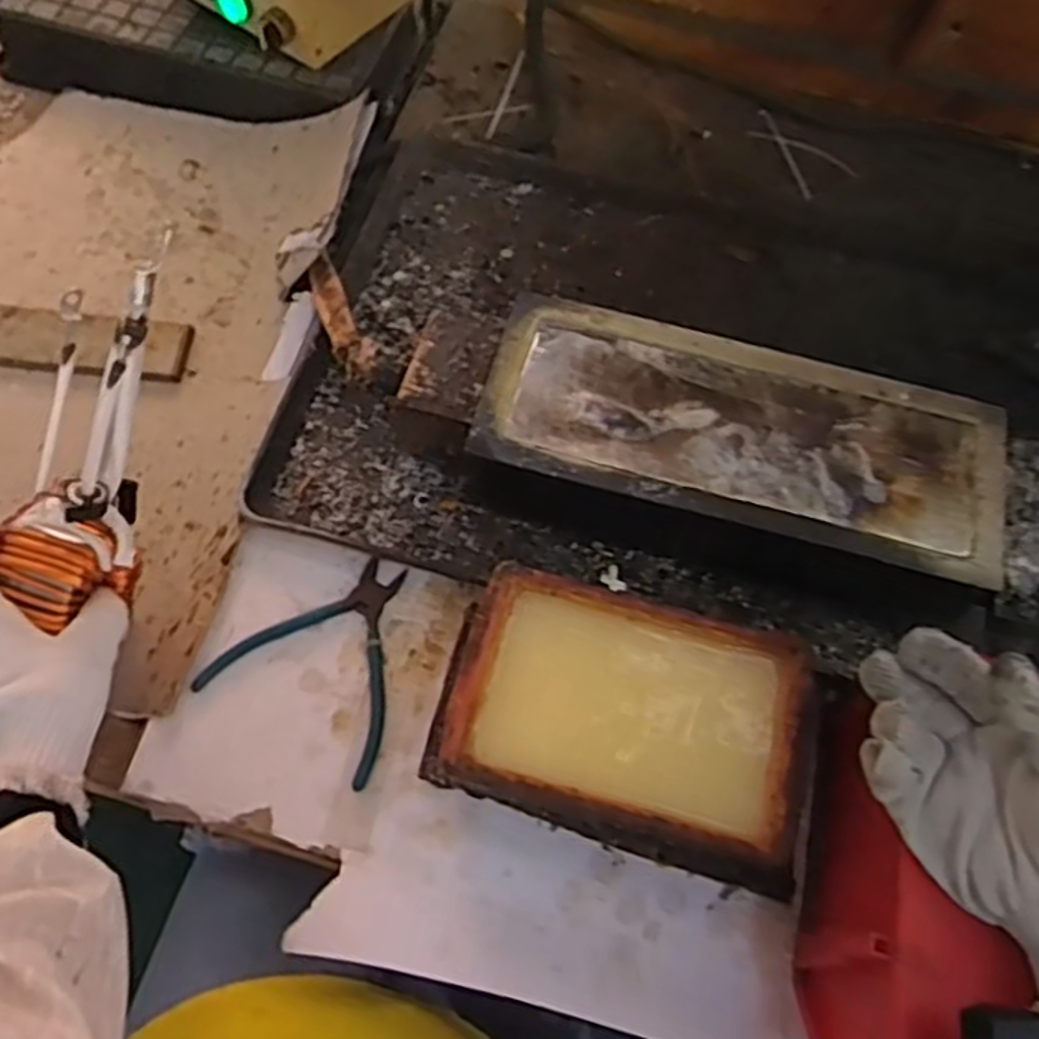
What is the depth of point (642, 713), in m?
0.516
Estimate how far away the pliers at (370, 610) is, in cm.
58.9
